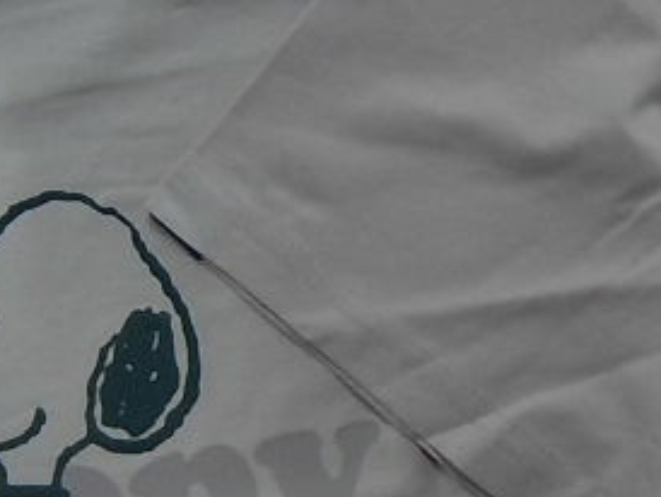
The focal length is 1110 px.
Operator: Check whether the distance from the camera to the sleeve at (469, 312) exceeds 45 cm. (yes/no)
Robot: No
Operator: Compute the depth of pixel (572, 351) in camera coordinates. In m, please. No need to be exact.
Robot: Pixel (572, 351) sits about 0.29 m away.
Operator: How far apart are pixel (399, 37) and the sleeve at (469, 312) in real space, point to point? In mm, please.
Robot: Around 80 mm.
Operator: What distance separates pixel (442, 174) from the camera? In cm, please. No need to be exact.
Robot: Looks like 31 cm.
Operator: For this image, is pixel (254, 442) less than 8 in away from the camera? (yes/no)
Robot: No
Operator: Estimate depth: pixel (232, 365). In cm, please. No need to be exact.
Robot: It's 32 cm away.
